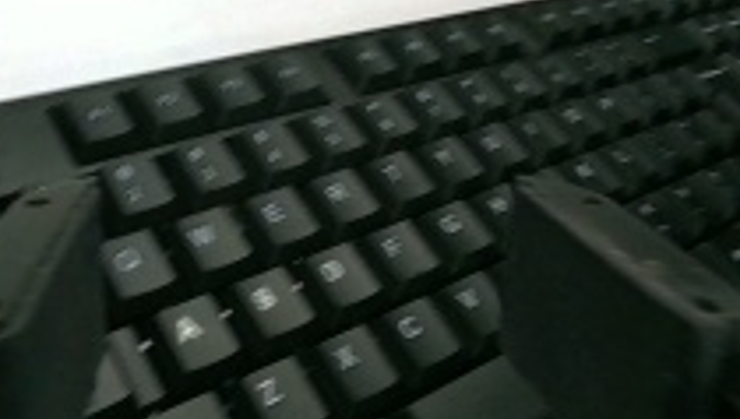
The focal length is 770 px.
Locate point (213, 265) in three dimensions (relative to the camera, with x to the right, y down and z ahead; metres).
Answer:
(-0.034, 0.012, 0.162)

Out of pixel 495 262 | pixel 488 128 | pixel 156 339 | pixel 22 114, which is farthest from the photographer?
pixel 488 128

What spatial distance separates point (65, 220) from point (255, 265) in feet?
0.278

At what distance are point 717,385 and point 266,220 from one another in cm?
11.6

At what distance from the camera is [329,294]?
0.170m

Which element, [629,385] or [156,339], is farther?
[156,339]

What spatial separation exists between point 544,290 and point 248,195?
0.332 feet

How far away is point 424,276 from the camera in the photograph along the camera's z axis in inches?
7.29

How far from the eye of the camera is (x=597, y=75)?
26.8 cm

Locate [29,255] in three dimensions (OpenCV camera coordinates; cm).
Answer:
(-3.7, 0.5, 7.8)

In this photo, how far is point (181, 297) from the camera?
0.520ft

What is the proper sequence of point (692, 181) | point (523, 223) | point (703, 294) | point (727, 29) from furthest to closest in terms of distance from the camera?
point (727, 29) → point (692, 181) → point (523, 223) → point (703, 294)

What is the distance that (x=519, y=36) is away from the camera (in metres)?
0.266

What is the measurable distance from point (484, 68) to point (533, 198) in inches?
6.18

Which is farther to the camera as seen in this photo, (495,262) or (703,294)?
(495,262)

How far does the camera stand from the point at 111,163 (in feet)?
0.549

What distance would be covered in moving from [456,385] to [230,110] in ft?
0.280

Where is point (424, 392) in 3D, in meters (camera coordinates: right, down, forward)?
(0.011, 0.040, 0.171)

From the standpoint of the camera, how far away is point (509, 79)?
0.247m

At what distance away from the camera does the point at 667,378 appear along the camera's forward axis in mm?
75

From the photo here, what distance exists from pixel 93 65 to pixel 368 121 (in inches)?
3.27

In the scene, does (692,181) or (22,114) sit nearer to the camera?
(22,114)

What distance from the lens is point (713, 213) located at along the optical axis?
24.4 cm
